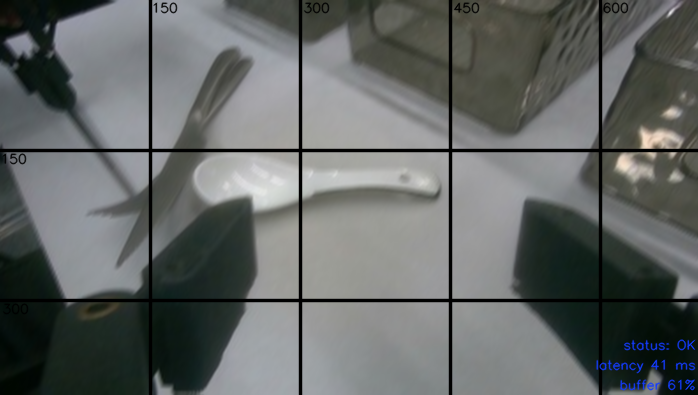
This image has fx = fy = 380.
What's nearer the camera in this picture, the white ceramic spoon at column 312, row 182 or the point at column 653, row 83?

The point at column 653, row 83

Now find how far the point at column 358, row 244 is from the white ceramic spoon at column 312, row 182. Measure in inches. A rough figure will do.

2 inches

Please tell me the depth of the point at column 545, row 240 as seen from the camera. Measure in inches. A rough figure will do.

3 inches

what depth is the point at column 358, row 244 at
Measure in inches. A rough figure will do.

8 inches

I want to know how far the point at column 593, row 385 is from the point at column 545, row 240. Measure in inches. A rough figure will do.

4 inches

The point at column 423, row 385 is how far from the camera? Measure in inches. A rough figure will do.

6 inches

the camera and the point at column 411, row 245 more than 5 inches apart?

Yes

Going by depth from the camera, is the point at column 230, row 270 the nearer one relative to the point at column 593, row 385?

Yes

